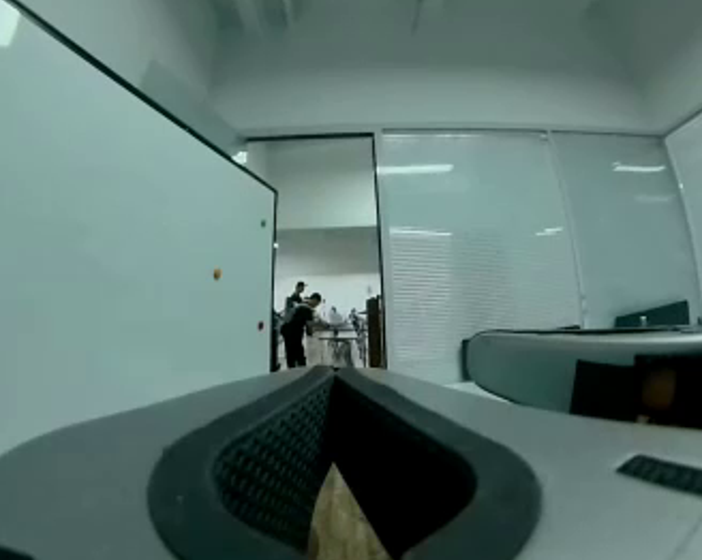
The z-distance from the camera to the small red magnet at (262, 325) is 118.8 cm.
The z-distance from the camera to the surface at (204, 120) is 161.7 cm.
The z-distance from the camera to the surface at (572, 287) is 193.5 cm.
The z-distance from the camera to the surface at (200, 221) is 83.5 cm.
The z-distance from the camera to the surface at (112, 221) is 55.4 cm.
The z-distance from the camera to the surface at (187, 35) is 150.0 cm.
